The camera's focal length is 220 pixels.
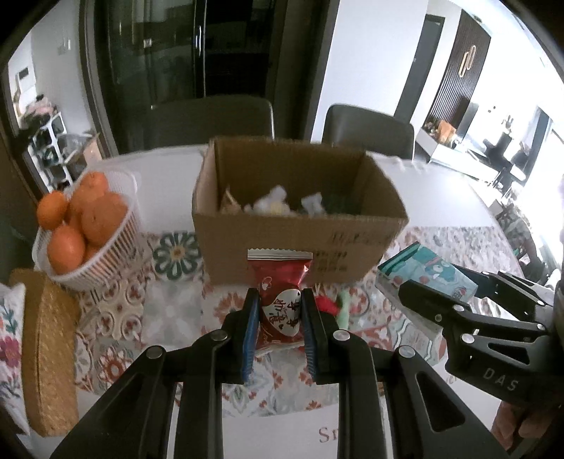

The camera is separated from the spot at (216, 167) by 11.8 in.
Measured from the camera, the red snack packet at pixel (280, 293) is 4.4 in away.
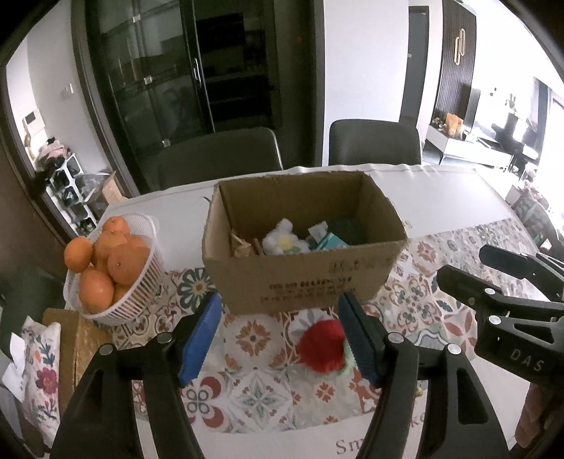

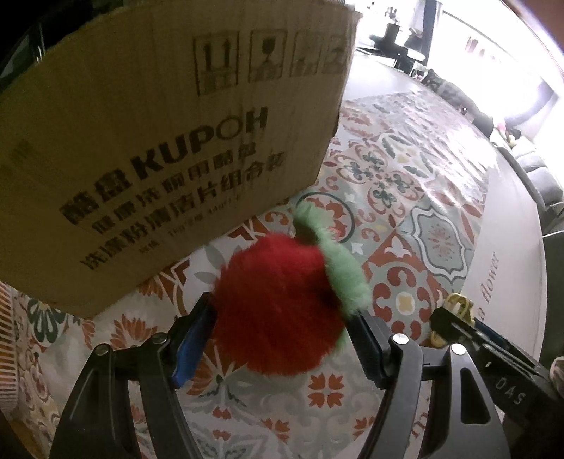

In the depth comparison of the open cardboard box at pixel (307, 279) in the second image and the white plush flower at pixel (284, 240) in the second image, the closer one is the open cardboard box.
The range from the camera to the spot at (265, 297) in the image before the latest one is 11.1 in.
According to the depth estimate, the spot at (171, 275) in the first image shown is 12.0 in from the camera.
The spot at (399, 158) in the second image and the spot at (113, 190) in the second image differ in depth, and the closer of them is the spot at (399, 158) in the second image.
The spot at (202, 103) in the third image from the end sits 18.3 in from the camera.
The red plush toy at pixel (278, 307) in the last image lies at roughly 3.3 in from the camera.
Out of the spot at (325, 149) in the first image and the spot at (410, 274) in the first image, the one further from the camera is the spot at (325, 149) in the first image.
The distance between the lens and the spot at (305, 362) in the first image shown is 10.0 in.
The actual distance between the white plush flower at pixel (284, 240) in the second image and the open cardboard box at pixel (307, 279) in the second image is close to 3.8 in.
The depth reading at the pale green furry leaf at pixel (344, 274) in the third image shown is 3.3 in.
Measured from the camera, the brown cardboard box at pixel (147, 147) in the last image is 2.6 in away.
